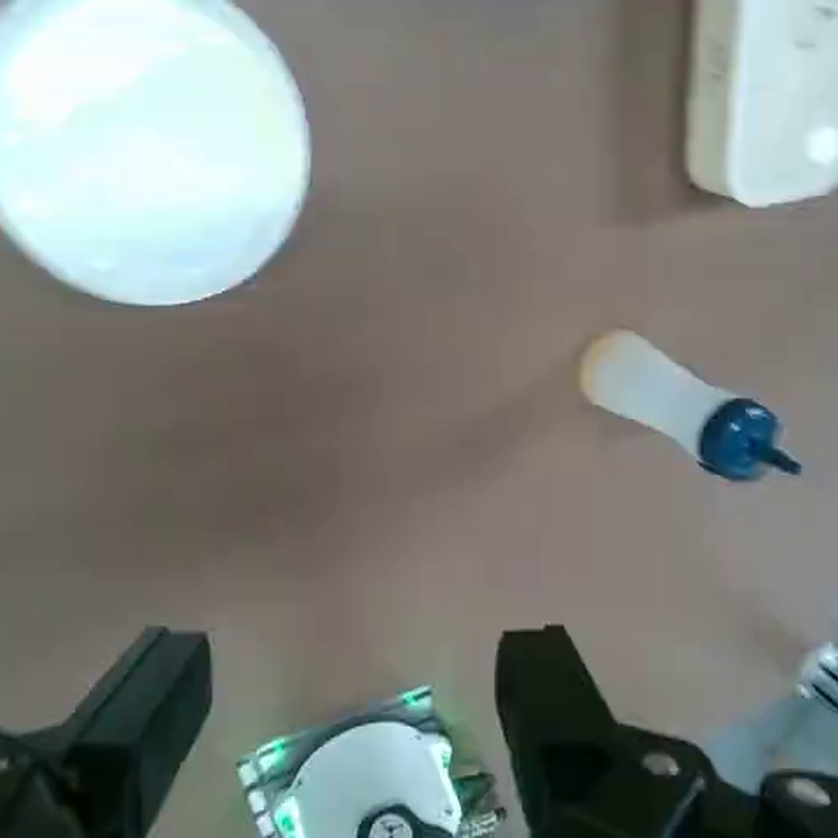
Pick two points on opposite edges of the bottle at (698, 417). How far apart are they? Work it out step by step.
Real size ≈ 18.7 cm
Edges: (586, 353), (797, 473)
Size in the image = √((797 - 586)² + (473 - 353)²) = 243 px
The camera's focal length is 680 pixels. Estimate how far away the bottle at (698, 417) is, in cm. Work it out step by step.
Depth = focal length × real size / size in the image = 680 × 18.7 / 243 = 52.3 cm
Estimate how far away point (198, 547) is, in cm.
52.8
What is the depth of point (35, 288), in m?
0.42
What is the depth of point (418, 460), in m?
0.56
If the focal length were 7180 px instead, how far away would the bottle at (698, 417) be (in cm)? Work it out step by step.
Depth = focal length × real size / size in the image = 7180 × 18.7 / 243 = 552.5 cm
